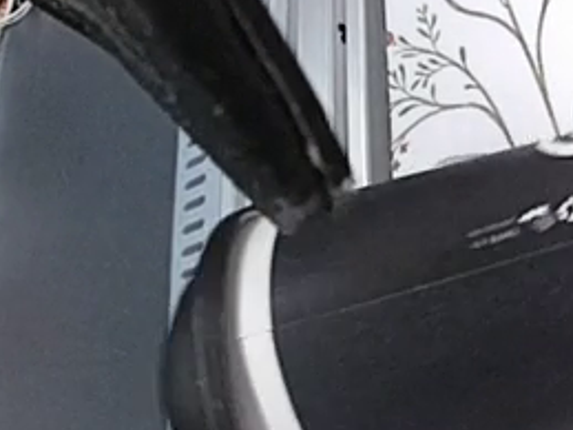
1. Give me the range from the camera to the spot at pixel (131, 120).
43.4 cm
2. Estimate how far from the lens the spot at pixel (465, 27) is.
25.6 cm
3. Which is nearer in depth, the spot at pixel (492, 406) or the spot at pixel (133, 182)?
The spot at pixel (492, 406)
